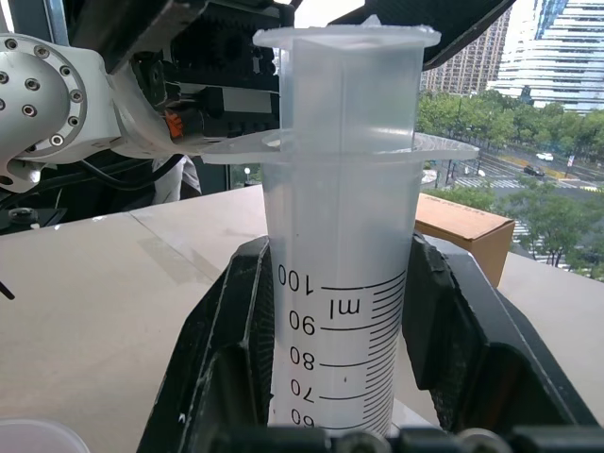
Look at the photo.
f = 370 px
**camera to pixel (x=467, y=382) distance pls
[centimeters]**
It's roughly 6.2cm from the lens.

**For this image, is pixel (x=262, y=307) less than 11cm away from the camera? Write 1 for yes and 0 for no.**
1

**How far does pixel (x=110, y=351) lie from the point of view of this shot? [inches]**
It's 12.4in away.

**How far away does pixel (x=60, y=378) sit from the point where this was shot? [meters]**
Estimated at 0.285m.

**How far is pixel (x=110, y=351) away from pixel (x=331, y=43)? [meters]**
0.328m

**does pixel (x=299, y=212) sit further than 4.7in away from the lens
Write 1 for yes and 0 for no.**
0

